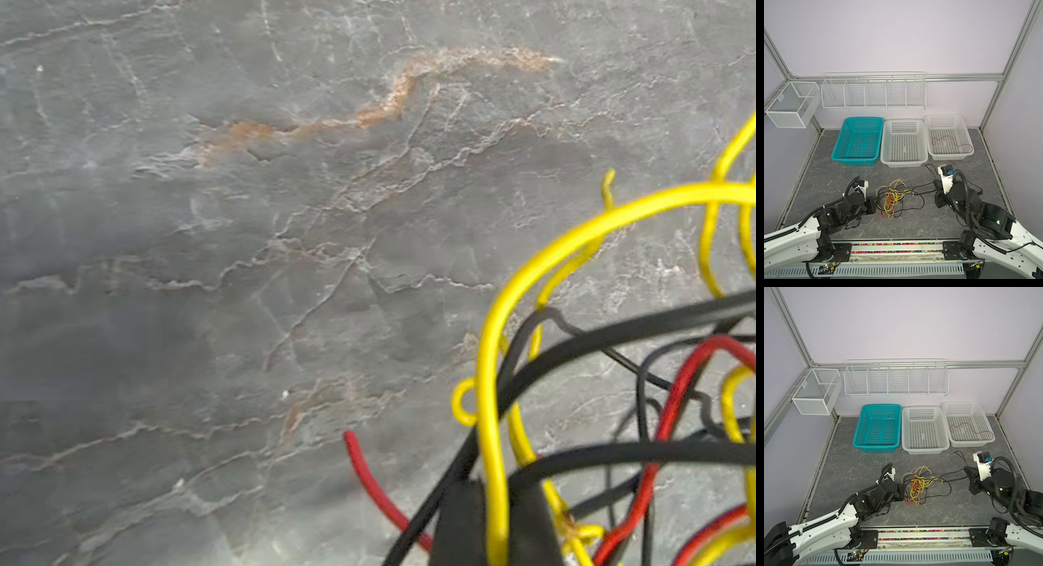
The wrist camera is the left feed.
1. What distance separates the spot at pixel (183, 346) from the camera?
17.4 centimeters
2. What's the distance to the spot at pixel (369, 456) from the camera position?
19.1 centimeters
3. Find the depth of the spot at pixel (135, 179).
17.3 centimeters
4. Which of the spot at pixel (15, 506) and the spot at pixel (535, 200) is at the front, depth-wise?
the spot at pixel (15, 506)
